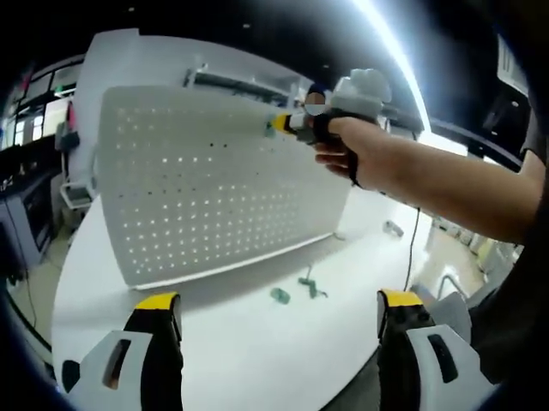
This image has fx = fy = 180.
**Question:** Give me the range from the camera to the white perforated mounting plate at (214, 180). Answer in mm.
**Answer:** The depth is 306 millimeters.

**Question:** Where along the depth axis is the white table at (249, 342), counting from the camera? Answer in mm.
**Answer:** Around 246 millimeters.

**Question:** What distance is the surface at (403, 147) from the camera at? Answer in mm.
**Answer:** I'd estimate 131 millimeters.

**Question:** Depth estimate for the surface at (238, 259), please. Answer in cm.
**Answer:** Roughly 42.3 centimeters from the viewpoint.

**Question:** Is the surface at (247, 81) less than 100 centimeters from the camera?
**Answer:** No.

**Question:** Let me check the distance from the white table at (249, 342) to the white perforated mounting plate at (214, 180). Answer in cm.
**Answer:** 29.2 centimeters

